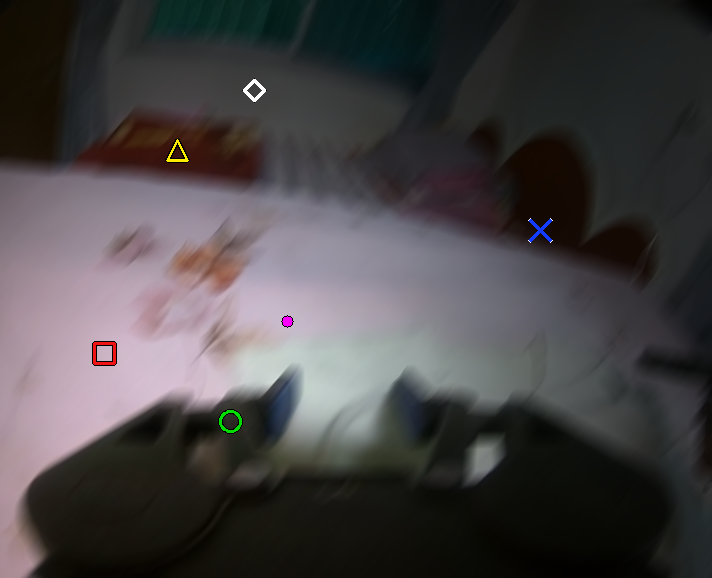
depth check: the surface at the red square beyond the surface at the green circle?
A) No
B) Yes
B
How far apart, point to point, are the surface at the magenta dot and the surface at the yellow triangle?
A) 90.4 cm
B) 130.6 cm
A
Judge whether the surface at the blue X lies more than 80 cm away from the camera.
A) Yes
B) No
A
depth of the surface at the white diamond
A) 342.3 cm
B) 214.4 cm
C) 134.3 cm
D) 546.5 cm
C
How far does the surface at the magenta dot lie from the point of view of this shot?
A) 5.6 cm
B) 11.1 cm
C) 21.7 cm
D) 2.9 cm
C
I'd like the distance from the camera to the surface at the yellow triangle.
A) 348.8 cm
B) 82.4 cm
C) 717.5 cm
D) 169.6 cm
B
